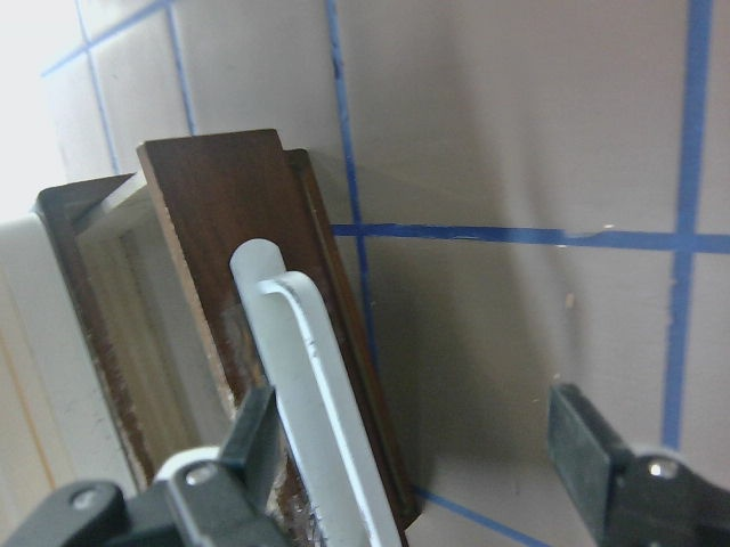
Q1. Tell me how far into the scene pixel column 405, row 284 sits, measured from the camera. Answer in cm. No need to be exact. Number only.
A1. 41

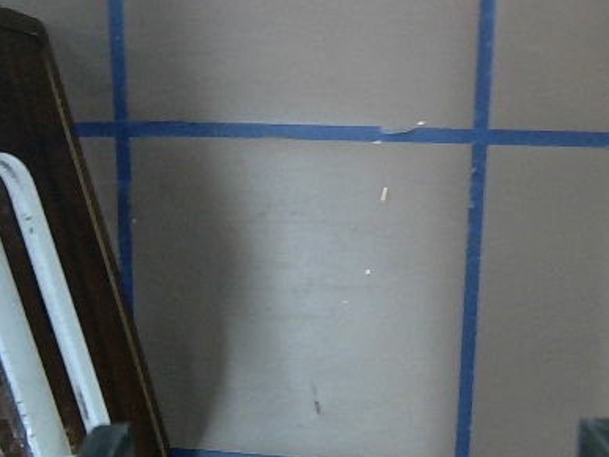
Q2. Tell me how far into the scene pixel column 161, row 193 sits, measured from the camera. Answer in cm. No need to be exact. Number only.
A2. 50

